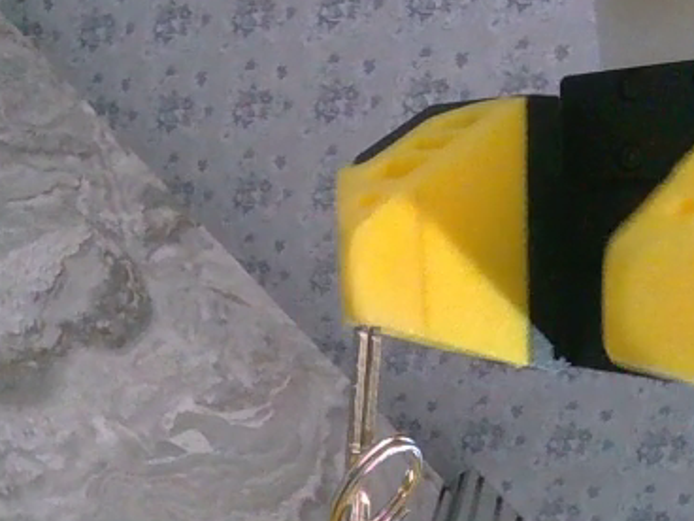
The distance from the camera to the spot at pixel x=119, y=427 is 18.4 inches.
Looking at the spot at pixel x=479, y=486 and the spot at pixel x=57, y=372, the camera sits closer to the spot at pixel x=57, y=372.
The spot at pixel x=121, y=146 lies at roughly 27.9 inches from the camera.
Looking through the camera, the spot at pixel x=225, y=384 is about 22.8 inches away.
